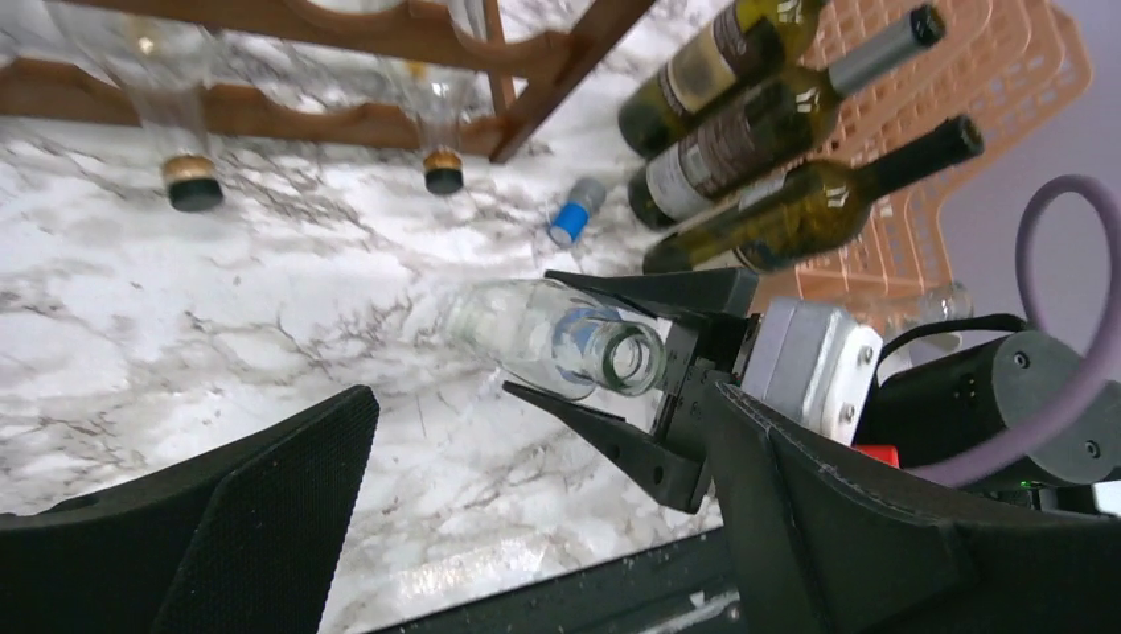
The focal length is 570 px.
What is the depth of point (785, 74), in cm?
43.9
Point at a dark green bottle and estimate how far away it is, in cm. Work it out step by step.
Pixel: (776, 119)
Endpoints: (767, 81), (807, 150)
Apparent span = sqrt((807 - 767)^2 + (150 - 81)^2) = 80 px
Real span ≈ 6.2 cm
Depth = focal length * real span / apparent span = 570 * 6.2 / 80 = 44.2 cm
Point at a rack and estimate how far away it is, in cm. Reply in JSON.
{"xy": [48, 89], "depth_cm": 32.7}
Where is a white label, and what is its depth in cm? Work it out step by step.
Pixel: (678, 201)
Endpoints: (656, 157), (691, 216)
Apparent span = sqrt((691 - 656)^2 + (216 - 157)^2) = 69 px
Real span ≈ 6.6 cm
Depth = focal length * real span / apparent span = 570 * 6.6 / 69 = 54.5 cm
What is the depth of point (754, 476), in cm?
11.4
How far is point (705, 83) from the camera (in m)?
0.512
